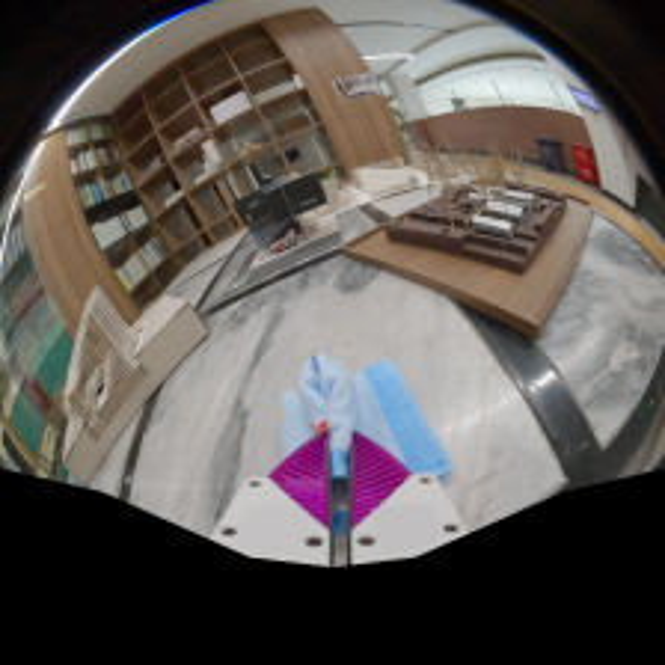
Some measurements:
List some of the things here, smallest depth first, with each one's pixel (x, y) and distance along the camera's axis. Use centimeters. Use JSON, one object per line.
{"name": "wooden board", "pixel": [526, 301], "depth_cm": 24.6}
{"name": "brown architectural model", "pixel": [509, 230], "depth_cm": 30.9}
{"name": "black monitor", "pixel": [268, 212], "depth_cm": 75.9}
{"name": "white architectural model", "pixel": [390, 176], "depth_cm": 91.6}

